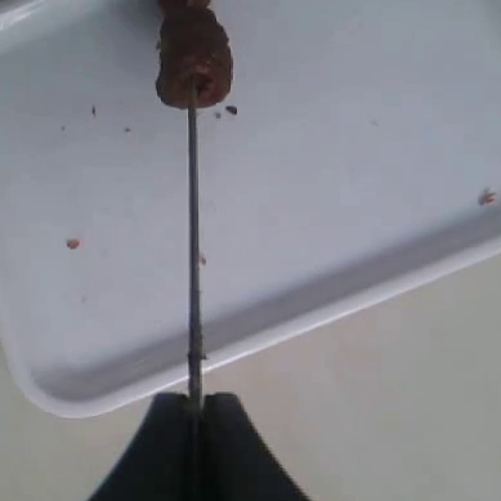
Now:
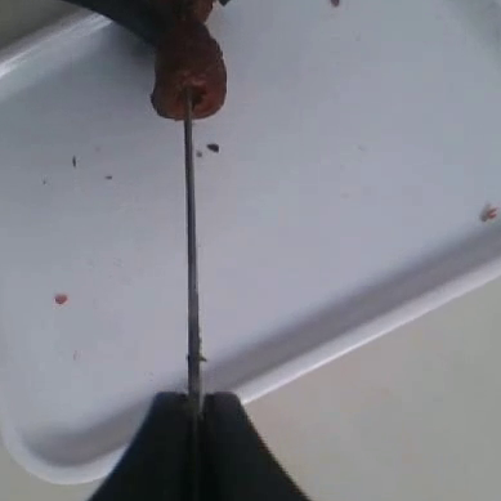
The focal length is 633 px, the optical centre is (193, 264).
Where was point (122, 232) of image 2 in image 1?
[137, 185]
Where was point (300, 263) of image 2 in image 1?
[306, 229]
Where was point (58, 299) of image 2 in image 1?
[70, 243]
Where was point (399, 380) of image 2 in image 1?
[389, 345]
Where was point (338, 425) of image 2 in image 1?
[328, 382]
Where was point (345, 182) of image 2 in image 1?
[355, 155]
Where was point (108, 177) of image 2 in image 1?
[126, 129]
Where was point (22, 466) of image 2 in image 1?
[29, 399]
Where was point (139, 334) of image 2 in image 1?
[147, 284]
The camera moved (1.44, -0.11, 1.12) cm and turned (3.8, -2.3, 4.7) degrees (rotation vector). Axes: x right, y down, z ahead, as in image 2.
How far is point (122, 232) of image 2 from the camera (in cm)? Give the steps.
In image 1: (137, 185)
Lens distortion: small
Without the rotation = (137, 185) rotated by (-3.8, 2.3, -4.7) degrees = (158, 231)
Parallax in x = 158 − 122 = 36 px
Pixels from centre = 158 − 193 = -35 px
Depth = (focal length × move right − pixels from centre × move ahead) ÷ parallax = (633 × 1.44 − (-35) × 1.12) ÷ 36 = (911.52 − (-39.2)) ÷ 36 = 950.72 ÷ 36 = 26.4 cm
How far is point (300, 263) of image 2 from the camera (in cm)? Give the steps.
In image 1: (306, 229)
Lens distortion: small
Without the rotation = (306, 229) rotated by (-3.8, 2.3, -4.7) degrees = (331, 261)
Parallax in x = 331 − 300 = 31 px
Pixels from centre = 331 − 193 = 138 px
Depth = (focal length × move right − pixels from centre × move ahead) ÷ parallax = (633 × 1.44 − 138 × 1.12) ÷ 31 = (911.52 − 154.56) ÷ 31 = 756.96 ÷ 31 = 24.4 cm
